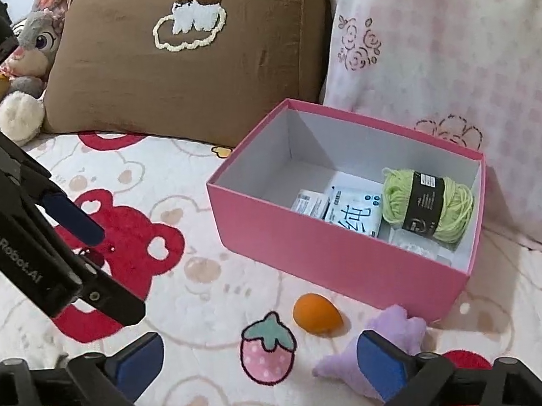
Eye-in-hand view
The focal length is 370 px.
Input: i need the depth for the orange egg-shaped sponge
Use m.
Output: 0.363
Input: i need the depth for the brown cushion at pixel (110, 80)
Use m.
Output: 0.585
Input: i need the depth for the purple plush toy
Use m.
Output: 0.335
Input: Am I right that the orange egg-shaped sponge is wider than 0.08 m? Yes or no?
Output: no
Input: Find the real distance, not the image one, between the purple plush toy at pixel (404, 332) and the brown cushion at pixel (110, 80). Use m.
Output: 0.632
